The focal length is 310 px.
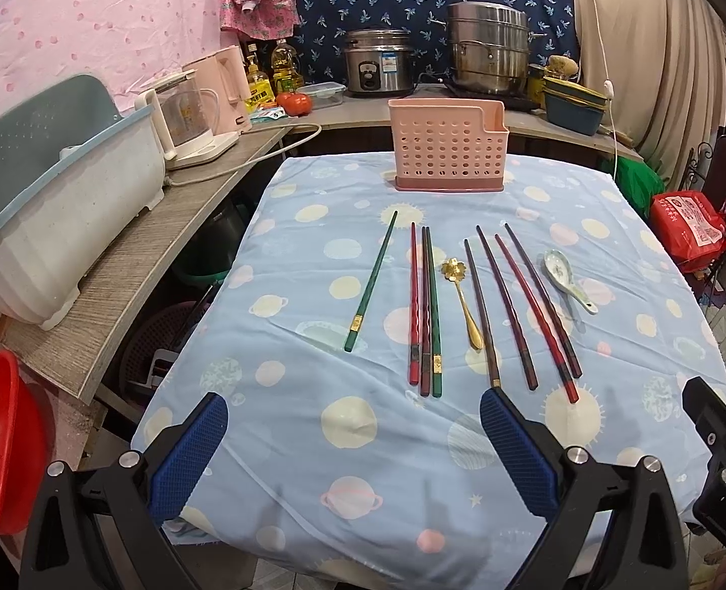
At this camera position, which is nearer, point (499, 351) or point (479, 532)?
point (479, 532)

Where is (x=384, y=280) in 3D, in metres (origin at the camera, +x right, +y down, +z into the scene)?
(0.024, -0.016, 0.344)

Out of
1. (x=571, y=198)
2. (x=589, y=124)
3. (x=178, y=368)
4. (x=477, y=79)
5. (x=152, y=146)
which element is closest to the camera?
(x=178, y=368)

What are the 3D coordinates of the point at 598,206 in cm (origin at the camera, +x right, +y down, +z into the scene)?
(42.4, -16.1, 42.2)

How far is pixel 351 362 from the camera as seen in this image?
0.276m

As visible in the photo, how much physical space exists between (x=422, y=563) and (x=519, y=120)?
3.191 ft

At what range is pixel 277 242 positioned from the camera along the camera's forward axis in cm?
42.0

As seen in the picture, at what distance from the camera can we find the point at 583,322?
0.270 meters

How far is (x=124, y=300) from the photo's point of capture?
27.9 cm

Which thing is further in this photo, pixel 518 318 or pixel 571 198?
pixel 571 198

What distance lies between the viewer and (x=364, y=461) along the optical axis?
211mm

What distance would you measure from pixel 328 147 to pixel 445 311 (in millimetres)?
681

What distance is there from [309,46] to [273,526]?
1.492 m

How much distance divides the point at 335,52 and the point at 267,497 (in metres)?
1.447

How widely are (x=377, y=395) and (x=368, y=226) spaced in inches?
9.64

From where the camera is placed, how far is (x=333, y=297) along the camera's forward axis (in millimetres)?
334

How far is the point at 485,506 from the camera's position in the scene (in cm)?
17.4

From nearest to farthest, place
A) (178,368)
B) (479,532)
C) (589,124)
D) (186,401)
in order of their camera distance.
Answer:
(479,532)
(186,401)
(178,368)
(589,124)

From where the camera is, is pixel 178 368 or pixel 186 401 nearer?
pixel 186 401

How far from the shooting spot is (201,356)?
11.73 inches

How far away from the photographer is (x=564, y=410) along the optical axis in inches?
8.40

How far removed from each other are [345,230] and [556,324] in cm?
29.2

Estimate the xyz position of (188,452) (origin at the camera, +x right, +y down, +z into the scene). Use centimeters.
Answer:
(-5.2, 4.7, 7.3)
